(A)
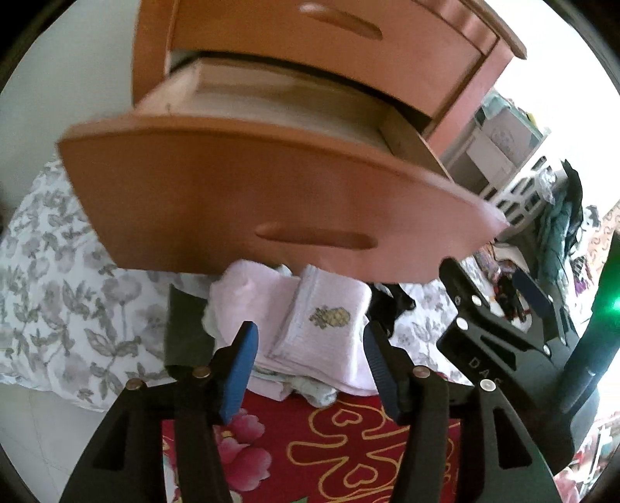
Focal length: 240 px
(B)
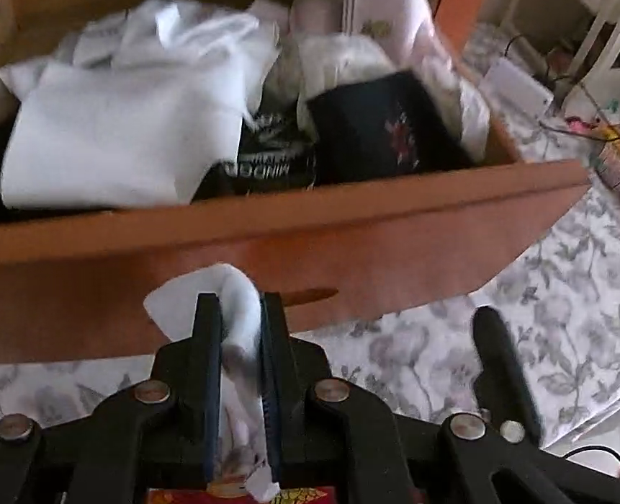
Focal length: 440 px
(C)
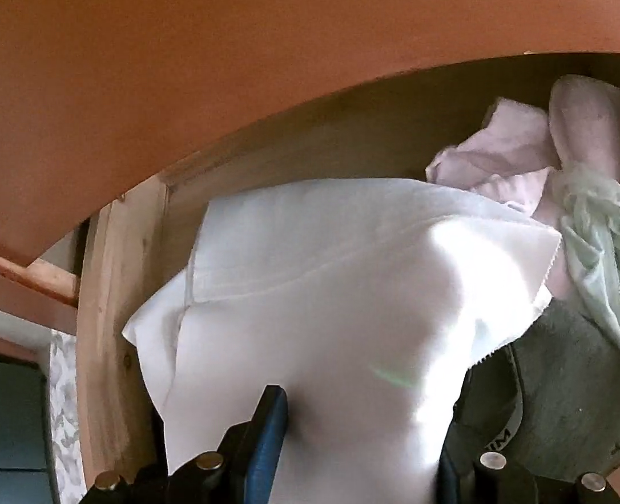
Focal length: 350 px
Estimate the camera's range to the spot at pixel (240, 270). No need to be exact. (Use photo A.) Close to 17 cm.
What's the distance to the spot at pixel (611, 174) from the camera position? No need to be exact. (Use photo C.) About 12 cm.
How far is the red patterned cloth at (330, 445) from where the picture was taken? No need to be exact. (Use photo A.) Close to 12 cm.
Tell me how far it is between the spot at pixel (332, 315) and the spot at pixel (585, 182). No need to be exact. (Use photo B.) Just about 17 cm.
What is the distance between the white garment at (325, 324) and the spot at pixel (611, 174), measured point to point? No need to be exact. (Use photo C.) Looks like 15 cm.
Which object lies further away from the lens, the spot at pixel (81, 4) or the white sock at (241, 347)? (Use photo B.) The more distant is the spot at pixel (81, 4).
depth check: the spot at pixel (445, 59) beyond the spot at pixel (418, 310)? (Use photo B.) no
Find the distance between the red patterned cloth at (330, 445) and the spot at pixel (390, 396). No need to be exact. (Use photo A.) 8 cm
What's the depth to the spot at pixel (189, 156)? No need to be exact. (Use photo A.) That's 10 cm.
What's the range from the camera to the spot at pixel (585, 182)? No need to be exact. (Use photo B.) Estimated at 21 cm.
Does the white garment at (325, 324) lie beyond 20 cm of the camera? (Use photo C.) no
